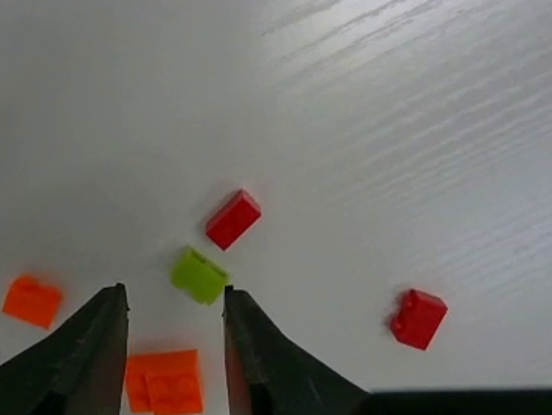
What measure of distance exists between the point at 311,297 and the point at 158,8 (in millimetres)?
96

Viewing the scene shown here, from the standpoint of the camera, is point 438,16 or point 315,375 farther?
point 438,16

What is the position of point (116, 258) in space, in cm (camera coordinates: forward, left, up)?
(18.0, 4.9, -1.6)

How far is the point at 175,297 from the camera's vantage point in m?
0.185

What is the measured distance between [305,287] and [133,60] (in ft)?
0.278

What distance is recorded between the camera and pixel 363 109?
173 millimetres

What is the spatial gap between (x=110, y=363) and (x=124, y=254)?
7.0 cm

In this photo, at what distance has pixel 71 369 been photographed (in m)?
0.088

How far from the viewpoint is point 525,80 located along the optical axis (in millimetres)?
175

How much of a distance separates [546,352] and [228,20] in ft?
0.470

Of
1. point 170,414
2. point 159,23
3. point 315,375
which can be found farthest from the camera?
point 170,414

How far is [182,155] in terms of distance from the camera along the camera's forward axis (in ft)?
0.566

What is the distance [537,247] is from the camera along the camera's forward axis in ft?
0.623

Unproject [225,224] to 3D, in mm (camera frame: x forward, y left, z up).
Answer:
(174, 15, -5)

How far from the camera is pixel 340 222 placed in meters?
0.183

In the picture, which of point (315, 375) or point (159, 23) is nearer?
point (315, 375)

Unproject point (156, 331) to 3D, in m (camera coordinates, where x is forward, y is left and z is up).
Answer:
(0.188, 0.038, -0.040)

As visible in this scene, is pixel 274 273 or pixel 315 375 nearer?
pixel 315 375

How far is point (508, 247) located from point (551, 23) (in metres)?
0.064

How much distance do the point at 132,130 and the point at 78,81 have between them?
0.066ft

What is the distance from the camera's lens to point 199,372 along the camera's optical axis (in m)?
0.188

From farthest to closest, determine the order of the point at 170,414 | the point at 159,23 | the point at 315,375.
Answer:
the point at 170,414
the point at 159,23
the point at 315,375

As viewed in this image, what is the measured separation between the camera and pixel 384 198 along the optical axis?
7.15 inches
